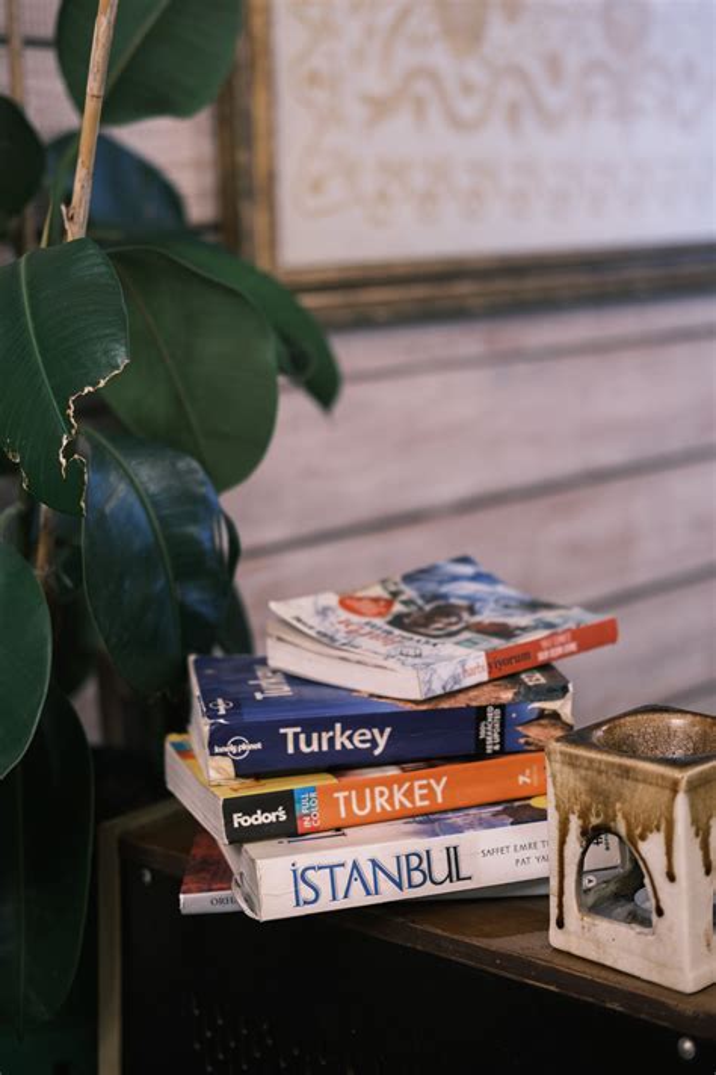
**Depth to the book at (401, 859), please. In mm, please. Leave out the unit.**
1142

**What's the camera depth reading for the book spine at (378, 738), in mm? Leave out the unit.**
1174

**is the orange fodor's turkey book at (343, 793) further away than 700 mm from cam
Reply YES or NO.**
YES

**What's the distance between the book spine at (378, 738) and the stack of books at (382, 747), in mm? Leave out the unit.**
6

